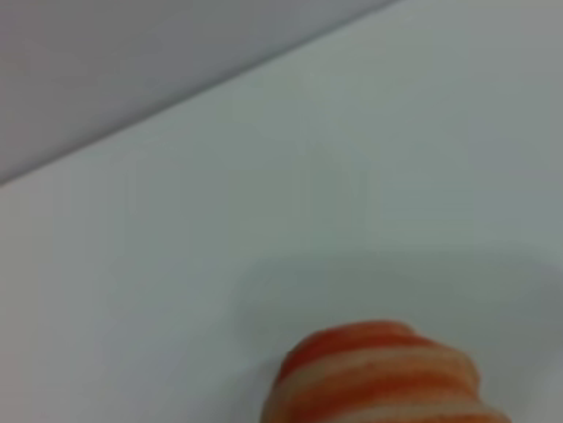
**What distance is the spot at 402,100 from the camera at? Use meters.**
~0.328 meters

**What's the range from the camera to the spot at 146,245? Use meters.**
~0.322 meters

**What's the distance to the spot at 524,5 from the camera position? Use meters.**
~0.336 meters

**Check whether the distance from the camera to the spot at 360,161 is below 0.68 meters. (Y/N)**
Y

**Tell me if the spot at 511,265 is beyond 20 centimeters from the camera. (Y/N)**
Y

